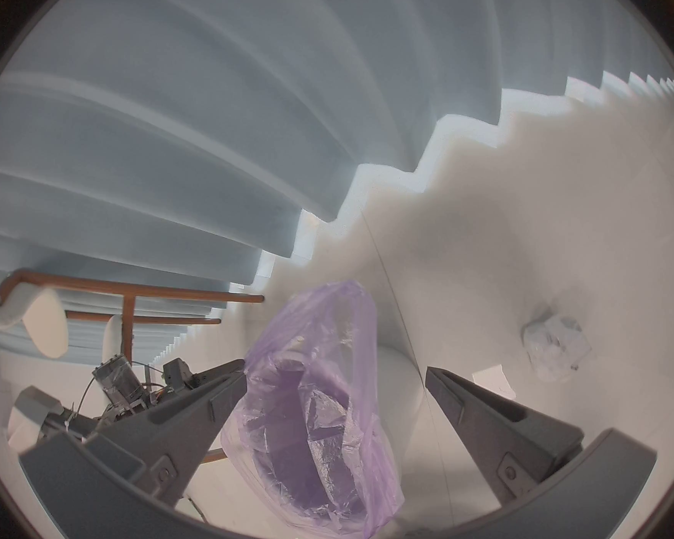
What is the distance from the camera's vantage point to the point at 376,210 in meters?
0.441

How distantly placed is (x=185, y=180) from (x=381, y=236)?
40.2 centimetres

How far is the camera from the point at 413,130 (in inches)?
11.57

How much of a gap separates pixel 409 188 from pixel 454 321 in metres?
0.289

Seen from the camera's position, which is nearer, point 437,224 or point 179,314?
point 437,224

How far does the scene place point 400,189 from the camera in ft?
1.361

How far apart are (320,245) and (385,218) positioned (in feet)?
0.601

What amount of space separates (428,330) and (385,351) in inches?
3.57

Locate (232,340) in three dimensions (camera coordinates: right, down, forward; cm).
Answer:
(-40.9, 27.2, 68.7)

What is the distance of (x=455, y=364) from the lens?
292 millimetres

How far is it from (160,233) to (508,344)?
744 millimetres

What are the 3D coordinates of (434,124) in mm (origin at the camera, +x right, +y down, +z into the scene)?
(202, -305, 334)

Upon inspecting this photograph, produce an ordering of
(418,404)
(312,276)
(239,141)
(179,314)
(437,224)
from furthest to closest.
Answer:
(179,314)
(312,276)
(437,224)
(418,404)
(239,141)

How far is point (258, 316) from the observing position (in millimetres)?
615

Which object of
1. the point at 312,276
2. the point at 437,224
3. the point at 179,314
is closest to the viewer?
the point at 437,224

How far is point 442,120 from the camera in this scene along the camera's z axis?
14.15 inches

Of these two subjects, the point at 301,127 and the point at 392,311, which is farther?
the point at 392,311

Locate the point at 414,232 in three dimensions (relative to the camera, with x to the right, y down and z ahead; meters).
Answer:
(0.157, -0.077, 0.382)

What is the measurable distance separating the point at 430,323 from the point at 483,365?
120 millimetres

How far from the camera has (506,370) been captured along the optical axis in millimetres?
238

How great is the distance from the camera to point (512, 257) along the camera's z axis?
27.0 cm

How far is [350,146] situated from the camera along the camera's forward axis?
14.58 inches
